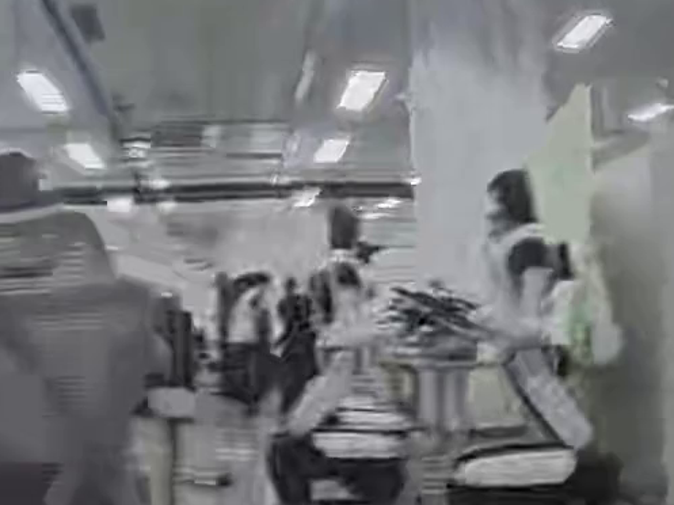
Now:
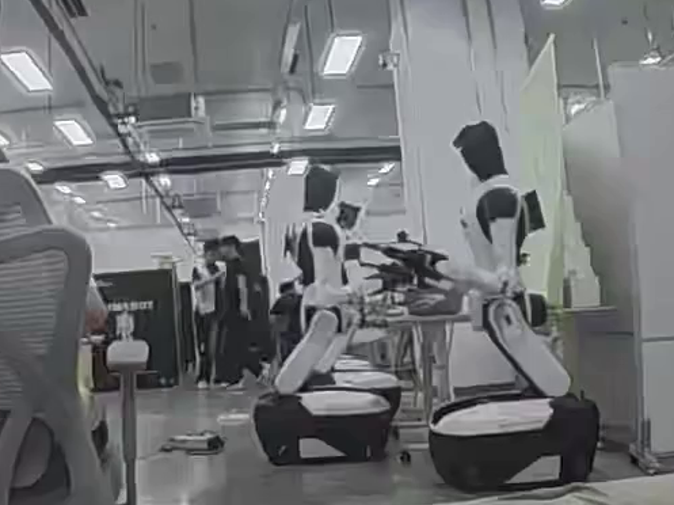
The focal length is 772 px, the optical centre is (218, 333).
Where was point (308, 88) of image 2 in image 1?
[321, 121]
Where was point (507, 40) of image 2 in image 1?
[529, 83]
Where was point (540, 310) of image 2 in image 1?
[563, 360]
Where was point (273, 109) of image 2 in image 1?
[284, 140]
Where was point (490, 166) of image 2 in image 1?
[521, 214]
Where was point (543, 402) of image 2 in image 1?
[565, 454]
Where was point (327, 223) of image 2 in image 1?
[349, 263]
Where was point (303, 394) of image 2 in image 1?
[316, 435]
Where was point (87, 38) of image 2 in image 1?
[104, 62]
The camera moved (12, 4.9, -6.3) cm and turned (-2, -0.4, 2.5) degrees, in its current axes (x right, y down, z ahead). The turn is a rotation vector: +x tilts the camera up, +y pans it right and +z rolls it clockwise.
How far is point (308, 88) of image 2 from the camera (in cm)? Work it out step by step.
In image 1: (321, 121)
Lens distortion: too large to triangulate
Depth ≈ 765.5 cm
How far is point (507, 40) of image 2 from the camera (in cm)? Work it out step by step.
In image 1: (529, 83)
Lens distortion: too large to triangulate
Depth ≈ 577.7 cm
